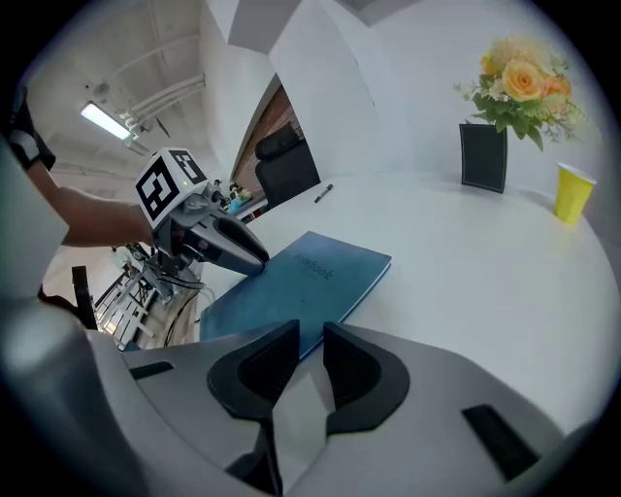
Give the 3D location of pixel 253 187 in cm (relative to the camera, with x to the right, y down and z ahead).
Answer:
(-114.4, -121.9, 262.9)

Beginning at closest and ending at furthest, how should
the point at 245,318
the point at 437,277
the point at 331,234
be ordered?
1. the point at 437,277
2. the point at 245,318
3. the point at 331,234

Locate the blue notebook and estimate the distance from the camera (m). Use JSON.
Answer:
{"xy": [300, 281], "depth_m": 0.150}

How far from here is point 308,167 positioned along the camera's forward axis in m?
0.830

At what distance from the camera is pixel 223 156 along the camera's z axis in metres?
2.500

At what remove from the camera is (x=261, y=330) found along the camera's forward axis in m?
0.087

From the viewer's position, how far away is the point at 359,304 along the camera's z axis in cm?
12.2

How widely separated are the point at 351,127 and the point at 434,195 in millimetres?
385

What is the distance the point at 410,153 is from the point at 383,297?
42.4cm

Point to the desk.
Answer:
(474, 273)

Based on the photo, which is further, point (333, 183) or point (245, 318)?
point (333, 183)

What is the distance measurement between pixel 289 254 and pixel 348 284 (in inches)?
3.63

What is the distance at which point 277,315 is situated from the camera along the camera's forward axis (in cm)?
13.1

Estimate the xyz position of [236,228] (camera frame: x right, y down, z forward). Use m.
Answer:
(-0.116, -0.033, 0.209)

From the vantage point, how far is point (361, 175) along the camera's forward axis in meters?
0.482

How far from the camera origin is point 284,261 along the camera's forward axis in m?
0.183

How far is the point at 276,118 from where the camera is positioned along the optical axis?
3.072 feet

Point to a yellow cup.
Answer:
(573, 190)

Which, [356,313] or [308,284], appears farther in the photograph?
[308,284]

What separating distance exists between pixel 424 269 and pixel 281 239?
0.239 meters
